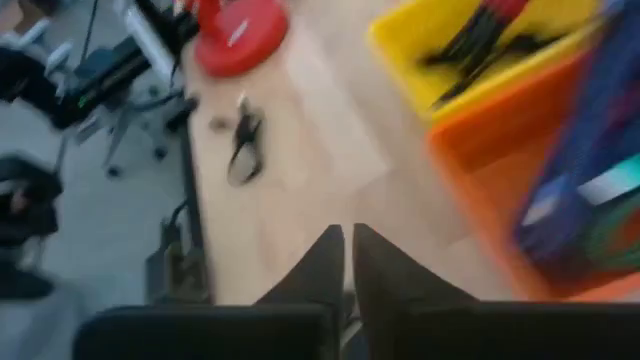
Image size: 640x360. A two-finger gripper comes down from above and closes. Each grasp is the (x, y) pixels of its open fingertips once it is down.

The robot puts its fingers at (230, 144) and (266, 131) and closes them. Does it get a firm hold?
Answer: Yes

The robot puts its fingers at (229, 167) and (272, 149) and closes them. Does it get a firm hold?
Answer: No

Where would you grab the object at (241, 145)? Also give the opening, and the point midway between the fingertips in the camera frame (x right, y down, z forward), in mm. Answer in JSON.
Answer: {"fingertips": [[229, 143], [271, 124]], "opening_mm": 56, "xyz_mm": [-77, -54, 365]}

